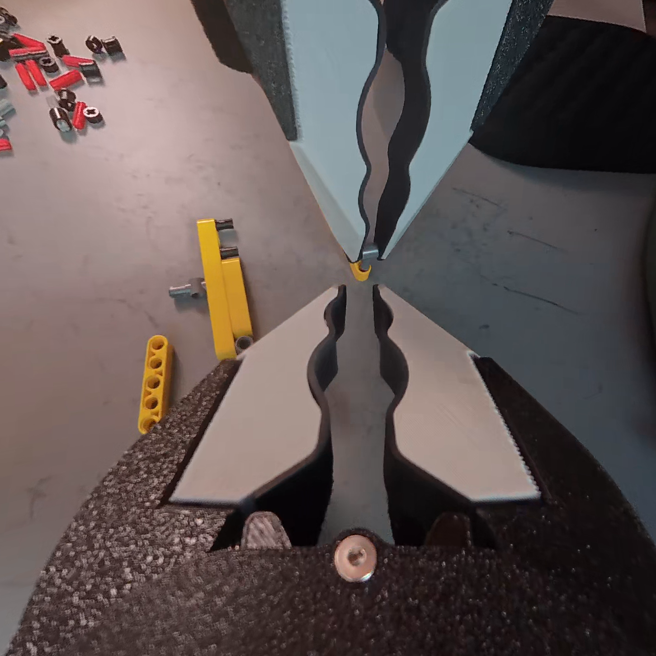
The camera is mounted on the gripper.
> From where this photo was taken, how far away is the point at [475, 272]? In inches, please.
That's 7.4 in.
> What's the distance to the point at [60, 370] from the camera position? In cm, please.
It's about 16.0 cm away.
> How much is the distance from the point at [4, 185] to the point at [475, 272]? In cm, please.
That's roughly 23.4 cm.
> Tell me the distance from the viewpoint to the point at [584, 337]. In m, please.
Looks like 0.176 m.
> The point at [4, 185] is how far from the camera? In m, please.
Around 0.190 m.
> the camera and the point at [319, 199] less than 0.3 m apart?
Yes
